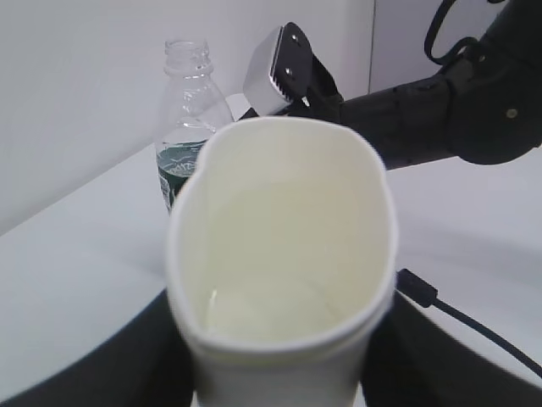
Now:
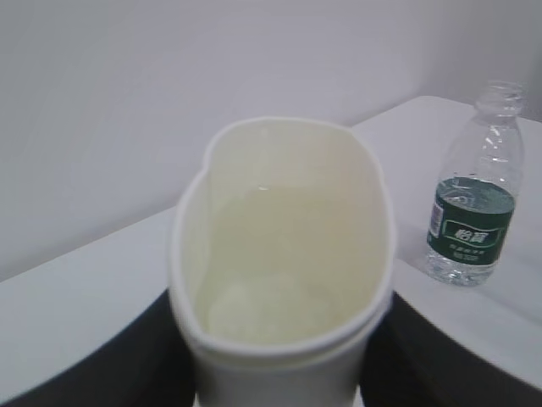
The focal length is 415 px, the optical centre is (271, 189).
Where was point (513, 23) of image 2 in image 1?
[307, 13]
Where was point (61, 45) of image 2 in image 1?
out of view
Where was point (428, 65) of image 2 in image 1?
[231, 64]
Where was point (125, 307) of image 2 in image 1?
out of view
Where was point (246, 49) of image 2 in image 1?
out of view
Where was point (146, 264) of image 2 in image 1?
out of view
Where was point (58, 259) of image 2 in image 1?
out of view
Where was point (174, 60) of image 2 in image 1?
out of view
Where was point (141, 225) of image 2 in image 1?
out of view
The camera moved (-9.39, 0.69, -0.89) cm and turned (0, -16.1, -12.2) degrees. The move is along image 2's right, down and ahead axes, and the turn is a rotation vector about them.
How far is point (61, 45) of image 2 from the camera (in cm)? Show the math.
In image 1: out of view, so can't triangulate
Depth by eye ≈ 34.5 cm
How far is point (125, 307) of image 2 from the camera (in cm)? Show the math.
In image 1: out of view, so can't triangulate
Depth by eye ≈ 36.1 cm
